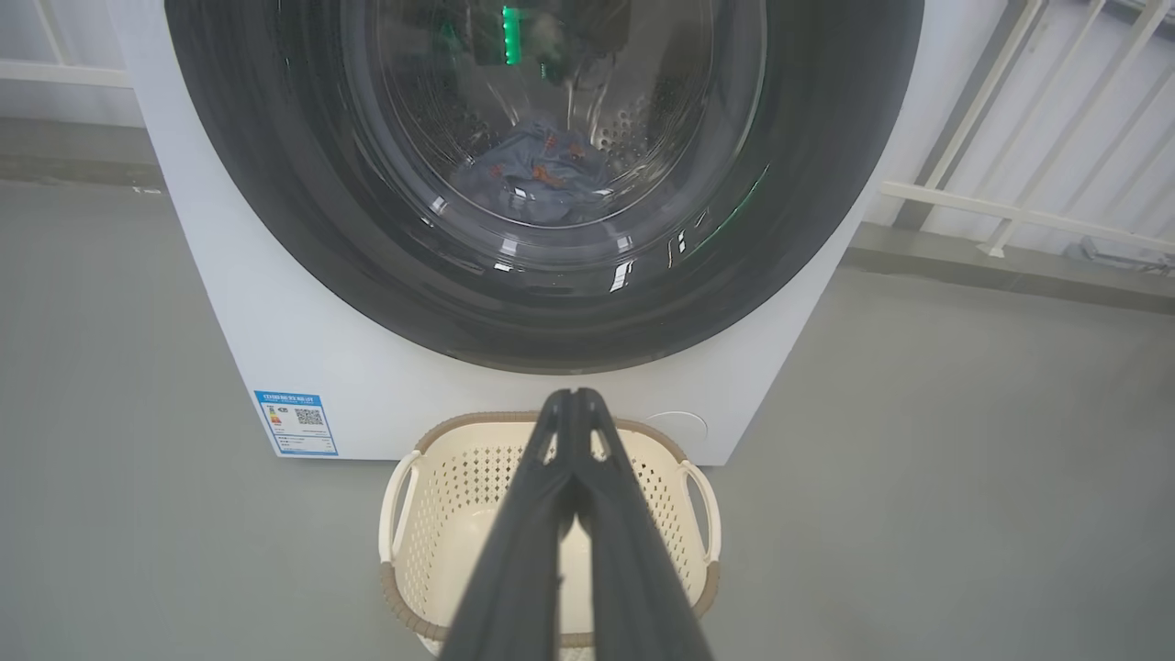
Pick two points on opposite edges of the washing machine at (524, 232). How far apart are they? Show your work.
Physical size ≈ 58.4 cm
Edges: (184, 232), (853, 232)
Size in pixels = 853 − 184 = 669 px
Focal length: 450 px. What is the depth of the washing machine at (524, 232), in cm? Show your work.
Distance from the camera = focal length × physical size / size in pixels = 450 × 58.4 / 669 = 39.3 cm
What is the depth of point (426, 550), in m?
0.469
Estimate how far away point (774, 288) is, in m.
0.399
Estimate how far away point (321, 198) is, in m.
0.342
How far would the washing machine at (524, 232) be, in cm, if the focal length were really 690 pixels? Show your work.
Distance from the camera = focal length × physical size / size in pixels = 690 × 58.4 / 669 = 60.2 cm
